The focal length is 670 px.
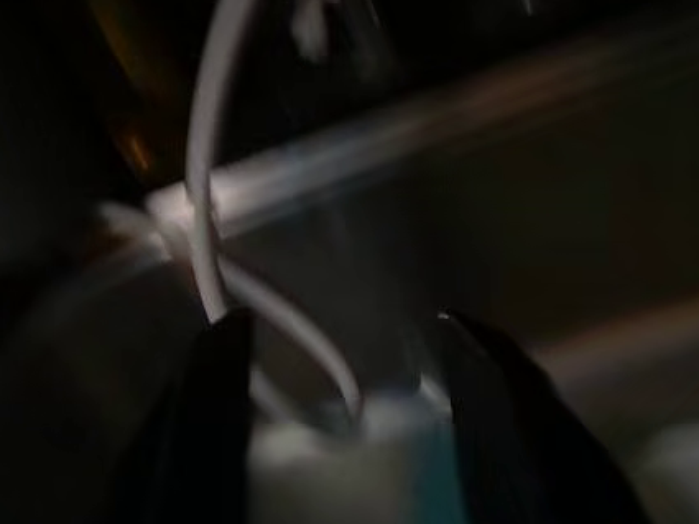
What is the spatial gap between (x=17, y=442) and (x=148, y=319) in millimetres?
98

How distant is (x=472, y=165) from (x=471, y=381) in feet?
0.928

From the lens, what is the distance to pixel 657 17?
0.345 m

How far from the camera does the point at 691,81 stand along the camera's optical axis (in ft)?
1.119

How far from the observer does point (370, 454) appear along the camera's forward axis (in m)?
0.430

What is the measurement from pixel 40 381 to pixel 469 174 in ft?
0.856

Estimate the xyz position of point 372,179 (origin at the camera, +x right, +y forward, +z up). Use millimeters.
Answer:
(12, 369, 45)

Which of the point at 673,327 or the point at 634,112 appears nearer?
the point at 634,112

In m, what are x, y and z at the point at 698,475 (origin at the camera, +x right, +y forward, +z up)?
(0.177, 0.360, -0.109)

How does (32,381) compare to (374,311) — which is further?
(374,311)

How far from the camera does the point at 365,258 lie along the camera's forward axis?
0.389m

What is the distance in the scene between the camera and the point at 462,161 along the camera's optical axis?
14.36 inches

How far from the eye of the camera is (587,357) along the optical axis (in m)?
0.414

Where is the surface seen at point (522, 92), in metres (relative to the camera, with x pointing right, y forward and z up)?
(0.090, 0.356, 0.089)

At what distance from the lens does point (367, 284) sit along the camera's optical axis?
396 millimetres

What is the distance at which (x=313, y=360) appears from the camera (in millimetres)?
417

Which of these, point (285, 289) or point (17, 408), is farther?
point (285, 289)

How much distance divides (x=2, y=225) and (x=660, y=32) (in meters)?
0.362

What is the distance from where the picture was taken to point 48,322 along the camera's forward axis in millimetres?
372

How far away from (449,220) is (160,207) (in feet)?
0.555

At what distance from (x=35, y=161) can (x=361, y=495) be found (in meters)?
0.274
